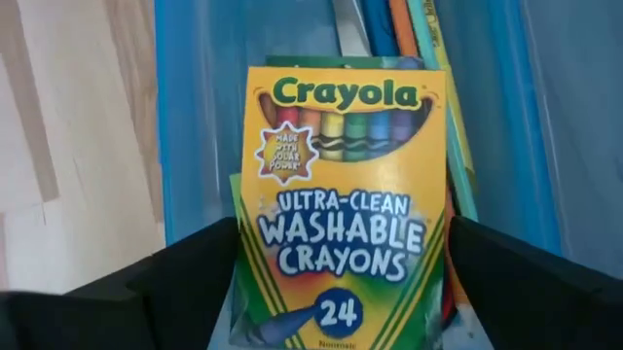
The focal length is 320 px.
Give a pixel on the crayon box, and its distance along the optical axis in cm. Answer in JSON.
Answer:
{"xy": [343, 203], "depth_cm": 10.6}

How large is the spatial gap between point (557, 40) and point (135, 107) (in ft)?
0.714

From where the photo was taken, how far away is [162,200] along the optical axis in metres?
0.153

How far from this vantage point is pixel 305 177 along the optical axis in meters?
0.108

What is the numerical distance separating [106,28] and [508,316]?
0.211 m

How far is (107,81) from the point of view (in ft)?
0.524

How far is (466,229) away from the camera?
95 mm

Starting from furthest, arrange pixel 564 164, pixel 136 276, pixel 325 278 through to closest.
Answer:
pixel 564 164
pixel 325 278
pixel 136 276

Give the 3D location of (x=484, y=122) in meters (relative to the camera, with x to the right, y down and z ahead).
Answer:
(0.082, -0.027, 0.153)

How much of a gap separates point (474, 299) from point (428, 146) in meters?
0.050

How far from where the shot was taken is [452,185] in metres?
0.142

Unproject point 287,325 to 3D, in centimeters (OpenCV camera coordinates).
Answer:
(-0.9, 4.8, 10.2)

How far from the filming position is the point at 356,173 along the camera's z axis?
107 millimetres

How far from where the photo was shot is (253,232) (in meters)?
0.107

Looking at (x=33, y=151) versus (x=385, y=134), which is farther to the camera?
(x=33, y=151)

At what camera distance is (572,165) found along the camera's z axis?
154 mm

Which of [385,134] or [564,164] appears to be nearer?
[385,134]

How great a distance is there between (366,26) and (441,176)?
0.307ft
